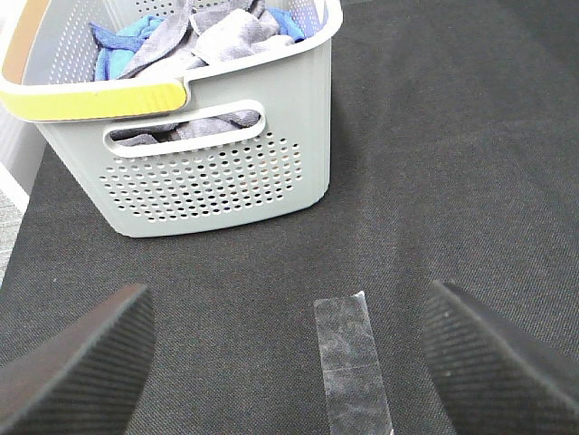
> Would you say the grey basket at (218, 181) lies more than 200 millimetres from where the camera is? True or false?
True
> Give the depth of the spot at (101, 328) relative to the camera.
92 millimetres
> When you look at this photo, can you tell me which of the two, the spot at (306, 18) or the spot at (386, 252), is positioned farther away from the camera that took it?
The spot at (306, 18)
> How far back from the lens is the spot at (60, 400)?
74 millimetres
